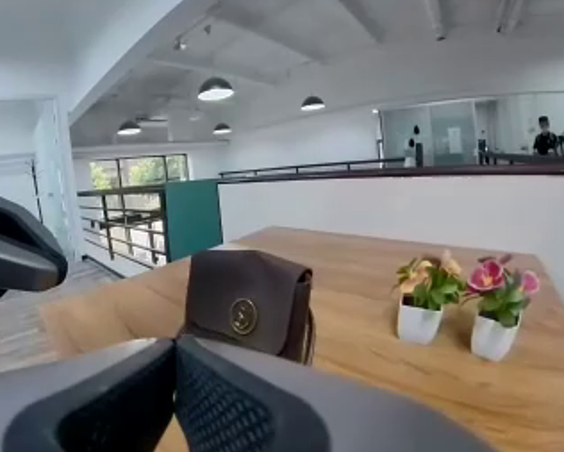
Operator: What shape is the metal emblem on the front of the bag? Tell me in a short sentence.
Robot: The emblem is round, like a coin.
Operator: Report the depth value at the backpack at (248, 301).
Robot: It's roughly 1.0 feet from the lens.
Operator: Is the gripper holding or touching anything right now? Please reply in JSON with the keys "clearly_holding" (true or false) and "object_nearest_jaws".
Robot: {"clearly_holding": false, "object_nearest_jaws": "dark brown bag"}
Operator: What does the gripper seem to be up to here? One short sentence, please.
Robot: It seems to be reaching toward the dark brown bag on the table, perhaps to pick it up.
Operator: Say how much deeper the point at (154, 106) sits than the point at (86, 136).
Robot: Depth difference is 2.9 feet.
